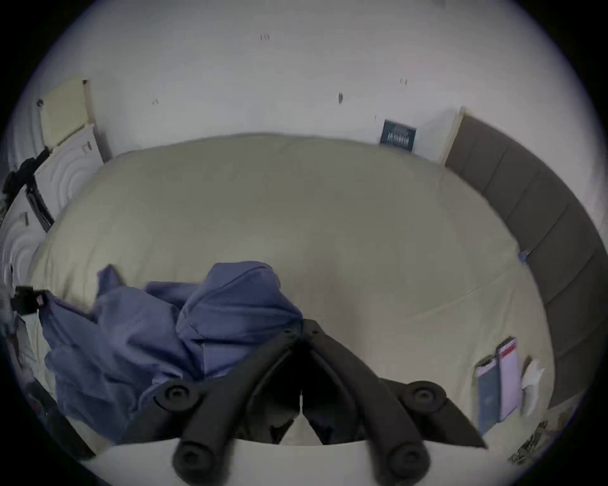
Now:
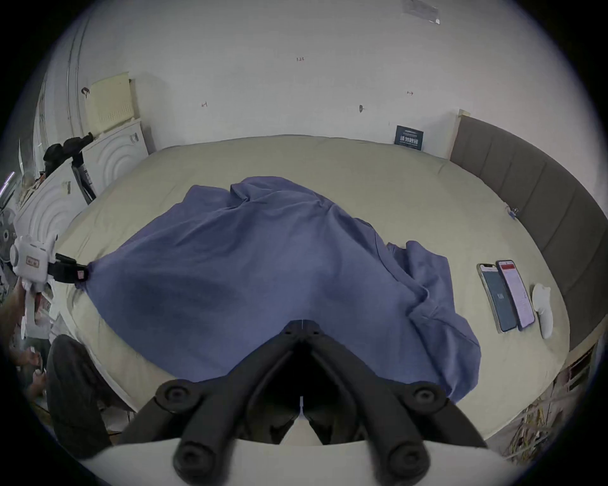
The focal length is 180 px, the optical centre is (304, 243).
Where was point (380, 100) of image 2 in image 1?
[366, 90]
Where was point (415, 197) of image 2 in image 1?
[409, 254]
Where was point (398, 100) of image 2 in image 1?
[388, 92]
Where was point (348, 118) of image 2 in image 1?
[326, 111]
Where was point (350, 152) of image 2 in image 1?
[324, 162]
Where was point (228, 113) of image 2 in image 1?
[184, 111]
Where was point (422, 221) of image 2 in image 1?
[413, 307]
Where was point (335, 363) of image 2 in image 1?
on the gripper
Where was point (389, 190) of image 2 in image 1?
[372, 243]
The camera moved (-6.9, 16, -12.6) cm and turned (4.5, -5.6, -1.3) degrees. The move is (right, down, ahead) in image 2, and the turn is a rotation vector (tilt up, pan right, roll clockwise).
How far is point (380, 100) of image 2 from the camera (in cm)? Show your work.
Same point in image 1: (366, 90)
Lens distortion: too large to triangulate
Estimated depth ~ 71.9 cm
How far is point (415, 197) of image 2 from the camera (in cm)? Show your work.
Same point in image 1: (409, 254)
Lens distortion: too large to triangulate
Estimated depth ~ 38.9 cm
